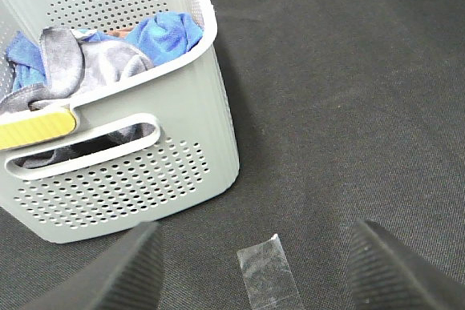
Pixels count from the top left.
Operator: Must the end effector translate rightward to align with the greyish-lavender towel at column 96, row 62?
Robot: Nope.
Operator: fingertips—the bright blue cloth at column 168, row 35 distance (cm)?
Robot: The gap is 43.9 cm.
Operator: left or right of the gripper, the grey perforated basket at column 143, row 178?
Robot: I'm going with left.
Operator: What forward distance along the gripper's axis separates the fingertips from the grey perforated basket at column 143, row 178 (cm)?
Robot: 23.5 cm along the approach axis.
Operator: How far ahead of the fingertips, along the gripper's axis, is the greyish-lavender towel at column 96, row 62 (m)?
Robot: The greyish-lavender towel at column 96, row 62: 0.397 m.
